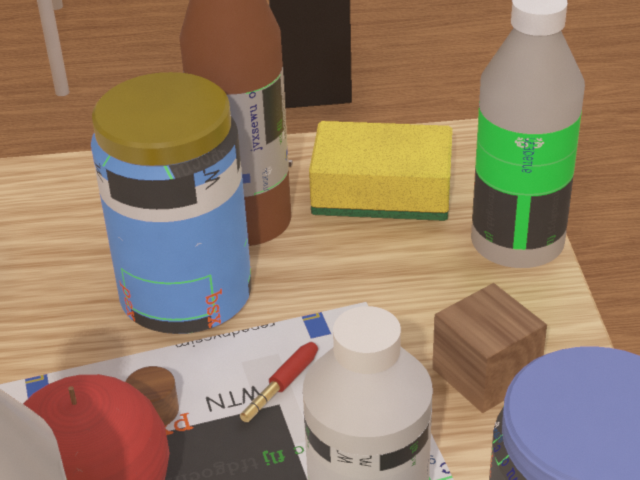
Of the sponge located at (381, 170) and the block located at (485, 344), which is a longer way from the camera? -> the sponge
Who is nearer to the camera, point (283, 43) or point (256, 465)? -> point (256, 465)
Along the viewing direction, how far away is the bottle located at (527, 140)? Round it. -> approximately 69 cm
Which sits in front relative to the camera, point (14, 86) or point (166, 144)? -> point (166, 144)
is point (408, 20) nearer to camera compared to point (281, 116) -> no
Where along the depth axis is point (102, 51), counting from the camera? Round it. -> approximately 259 cm
